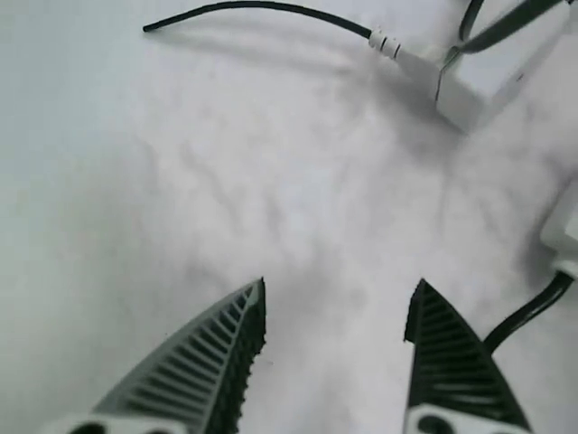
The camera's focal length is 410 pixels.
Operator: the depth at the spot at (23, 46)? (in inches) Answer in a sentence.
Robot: The camera sees the spot at (23, 46) at a depth of 8.1 inches.
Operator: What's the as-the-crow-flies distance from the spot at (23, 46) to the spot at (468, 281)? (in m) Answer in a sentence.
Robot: The direct distance between the spot at (23, 46) and the spot at (468, 281) works out to 0.231 meters.
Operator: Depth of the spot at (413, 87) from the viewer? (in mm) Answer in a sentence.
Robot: Relative to the camera, the spot at (413, 87) sits at a depth of 163 millimeters.
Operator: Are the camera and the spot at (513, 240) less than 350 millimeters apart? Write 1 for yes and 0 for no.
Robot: 1
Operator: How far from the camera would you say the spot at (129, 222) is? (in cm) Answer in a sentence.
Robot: The spot at (129, 222) has a depth from the camera of 17.9 centimeters.
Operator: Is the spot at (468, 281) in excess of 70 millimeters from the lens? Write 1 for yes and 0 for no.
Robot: 1
